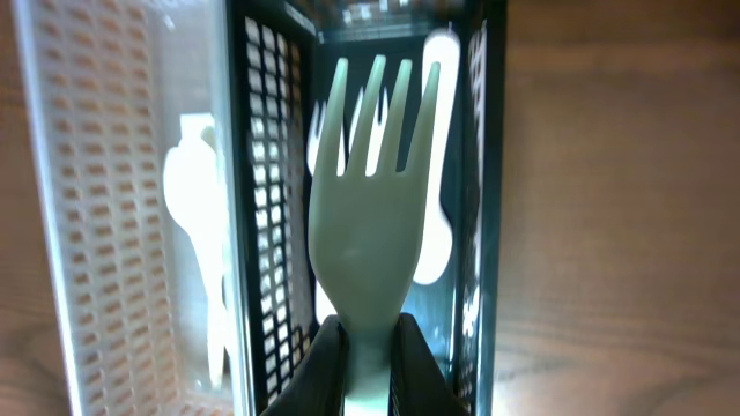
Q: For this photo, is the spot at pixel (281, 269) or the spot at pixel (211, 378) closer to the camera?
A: The spot at pixel (281, 269).
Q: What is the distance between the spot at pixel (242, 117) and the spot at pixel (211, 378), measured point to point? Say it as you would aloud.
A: Two hundred thirty-seven millimetres.
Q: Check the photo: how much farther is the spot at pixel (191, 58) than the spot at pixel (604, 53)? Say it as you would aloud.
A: Fifty-seven millimetres.
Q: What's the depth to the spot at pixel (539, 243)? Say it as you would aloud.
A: Two hundred forty millimetres.
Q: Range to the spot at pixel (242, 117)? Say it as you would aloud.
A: One hundred eighty-five millimetres.
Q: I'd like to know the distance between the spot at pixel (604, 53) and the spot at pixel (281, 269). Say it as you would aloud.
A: Two hundred twenty-nine millimetres.
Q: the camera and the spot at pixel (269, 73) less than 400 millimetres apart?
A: Yes.
